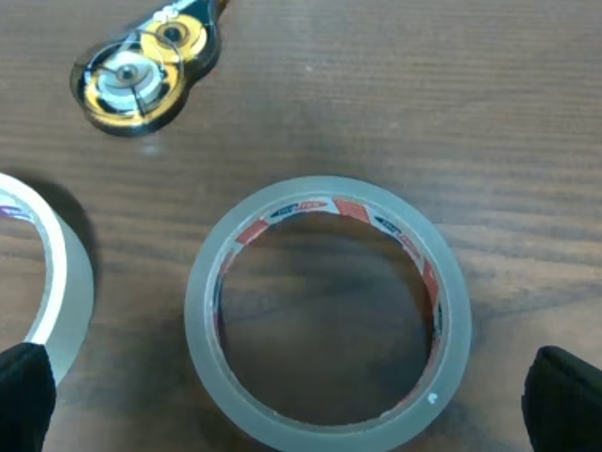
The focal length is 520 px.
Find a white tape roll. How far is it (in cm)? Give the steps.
Position in the image: (331, 195)
Endpoints: (186, 317), (469, 317)
Apparent size = 469 - 186 = 283 px
Physical size ≈ 9.2 cm
Distance = focal length × physical size / apparent size = 520 × 9.2 / 283 = 16.9 cm
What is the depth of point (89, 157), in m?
0.213
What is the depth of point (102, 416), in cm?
16.6
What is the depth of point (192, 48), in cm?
22.7
